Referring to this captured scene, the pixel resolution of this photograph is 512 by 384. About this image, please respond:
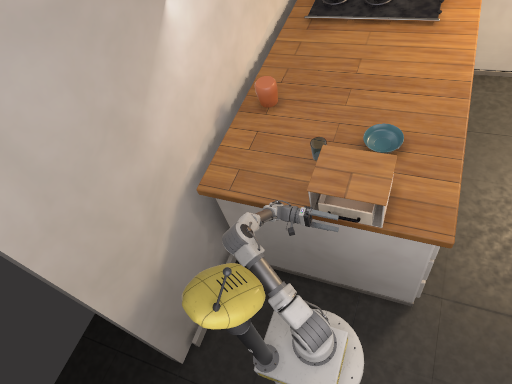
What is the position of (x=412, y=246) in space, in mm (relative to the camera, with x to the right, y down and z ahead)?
(691, 241, 1698)

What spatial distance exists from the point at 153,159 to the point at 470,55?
1.735 m

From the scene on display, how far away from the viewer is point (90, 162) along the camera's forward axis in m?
1.360

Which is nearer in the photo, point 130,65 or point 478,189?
point 130,65

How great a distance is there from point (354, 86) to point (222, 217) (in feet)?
3.645

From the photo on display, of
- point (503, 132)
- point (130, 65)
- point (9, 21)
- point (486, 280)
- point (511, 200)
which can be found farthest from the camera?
point (503, 132)

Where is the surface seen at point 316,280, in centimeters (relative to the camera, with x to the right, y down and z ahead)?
(38.5, 56.2, 244.5)

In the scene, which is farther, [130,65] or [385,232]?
[385,232]

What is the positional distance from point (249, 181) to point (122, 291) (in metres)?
0.751

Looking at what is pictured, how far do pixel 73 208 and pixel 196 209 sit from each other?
2.796 ft

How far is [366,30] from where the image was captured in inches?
92.57

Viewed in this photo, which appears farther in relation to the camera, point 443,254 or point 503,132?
point 503,132

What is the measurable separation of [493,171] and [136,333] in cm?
248.9

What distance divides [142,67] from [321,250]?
49.50 inches

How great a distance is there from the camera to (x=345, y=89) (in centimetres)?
208.9

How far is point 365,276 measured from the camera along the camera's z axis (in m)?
2.131

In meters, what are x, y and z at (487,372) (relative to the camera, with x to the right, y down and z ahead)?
(1.196, 0.933, 1.988)

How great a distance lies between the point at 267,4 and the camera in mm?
2488

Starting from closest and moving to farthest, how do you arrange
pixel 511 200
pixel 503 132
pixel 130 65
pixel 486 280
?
pixel 130 65 → pixel 486 280 → pixel 511 200 → pixel 503 132

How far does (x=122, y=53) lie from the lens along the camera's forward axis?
140.5 cm

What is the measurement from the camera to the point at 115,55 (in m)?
1.376

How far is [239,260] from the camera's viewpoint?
122.2 centimetres

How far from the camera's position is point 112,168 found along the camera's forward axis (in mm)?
1466
